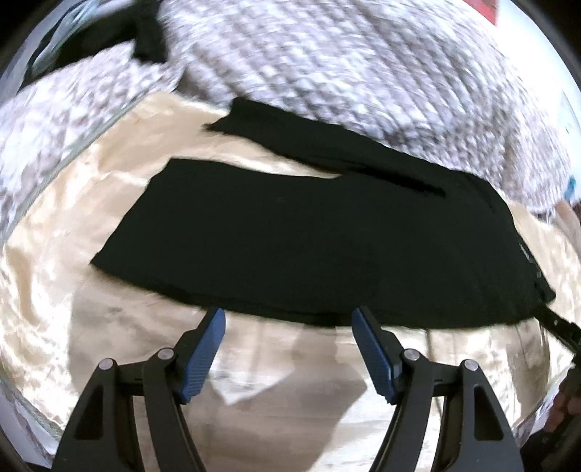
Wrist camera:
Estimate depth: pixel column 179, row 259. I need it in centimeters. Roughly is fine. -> 14 centimeters
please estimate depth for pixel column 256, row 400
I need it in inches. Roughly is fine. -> 4 inches
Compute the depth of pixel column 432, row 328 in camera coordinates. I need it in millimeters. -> 133 millimeters
